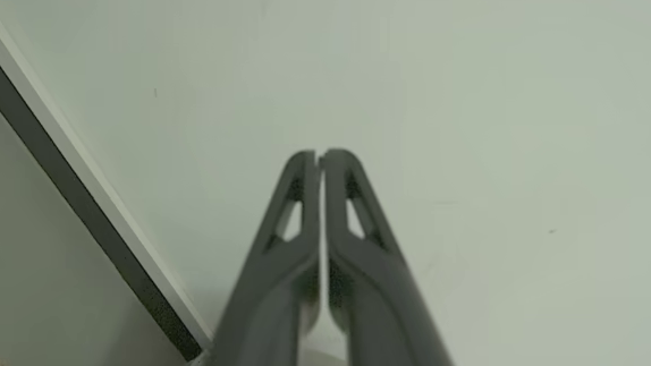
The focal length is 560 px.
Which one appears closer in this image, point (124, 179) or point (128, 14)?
point (128, 14)

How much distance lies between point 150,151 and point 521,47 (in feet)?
1.48

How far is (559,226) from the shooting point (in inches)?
28.25

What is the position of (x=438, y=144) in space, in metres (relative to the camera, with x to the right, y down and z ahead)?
(0.132, -0.046, 0.652)

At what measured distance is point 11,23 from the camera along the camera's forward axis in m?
0.59

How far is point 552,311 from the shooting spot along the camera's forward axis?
0.81 meters

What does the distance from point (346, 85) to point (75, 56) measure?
1.018ft

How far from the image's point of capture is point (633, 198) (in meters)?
0.68

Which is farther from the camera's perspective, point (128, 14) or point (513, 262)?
point (513, 262)

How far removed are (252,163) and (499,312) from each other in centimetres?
42.0

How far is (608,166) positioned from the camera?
0.66m

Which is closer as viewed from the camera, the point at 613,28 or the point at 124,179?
the point at 613,28

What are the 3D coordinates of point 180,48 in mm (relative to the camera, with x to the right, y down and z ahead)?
(-159, -149, 595)

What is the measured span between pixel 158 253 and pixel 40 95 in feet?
0.92

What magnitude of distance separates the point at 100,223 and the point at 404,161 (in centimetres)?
42.7

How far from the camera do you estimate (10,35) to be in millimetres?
597

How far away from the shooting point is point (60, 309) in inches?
27.72

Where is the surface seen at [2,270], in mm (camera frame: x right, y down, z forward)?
(-368, 100, 629)

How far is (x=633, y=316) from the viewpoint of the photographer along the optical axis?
0.81 meters

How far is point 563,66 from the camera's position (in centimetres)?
58.0

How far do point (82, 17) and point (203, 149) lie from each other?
206 millimetres
